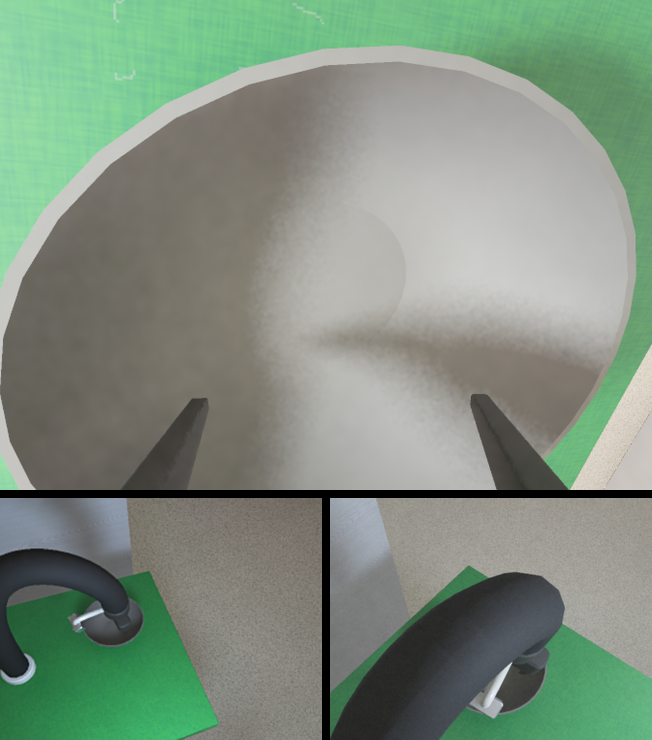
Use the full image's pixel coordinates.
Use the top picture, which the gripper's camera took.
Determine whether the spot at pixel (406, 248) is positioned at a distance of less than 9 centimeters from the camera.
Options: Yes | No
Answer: No
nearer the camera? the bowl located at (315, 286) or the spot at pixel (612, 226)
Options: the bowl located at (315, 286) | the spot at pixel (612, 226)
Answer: the spot at pixel (612, 226)
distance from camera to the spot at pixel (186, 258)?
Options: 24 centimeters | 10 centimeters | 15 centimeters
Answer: 15 centimeters
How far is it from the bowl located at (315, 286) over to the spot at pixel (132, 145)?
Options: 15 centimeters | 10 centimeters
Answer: 10 centimeters
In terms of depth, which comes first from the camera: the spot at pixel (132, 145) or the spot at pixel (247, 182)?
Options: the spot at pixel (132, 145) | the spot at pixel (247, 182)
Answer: the spot at pixel (132, 145)
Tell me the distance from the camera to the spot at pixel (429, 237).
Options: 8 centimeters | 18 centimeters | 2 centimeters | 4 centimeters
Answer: 18 centimeters
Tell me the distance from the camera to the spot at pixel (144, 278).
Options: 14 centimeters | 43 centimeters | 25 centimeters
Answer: 14 centimeters
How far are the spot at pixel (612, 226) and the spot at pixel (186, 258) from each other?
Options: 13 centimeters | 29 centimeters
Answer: 13 centimeters
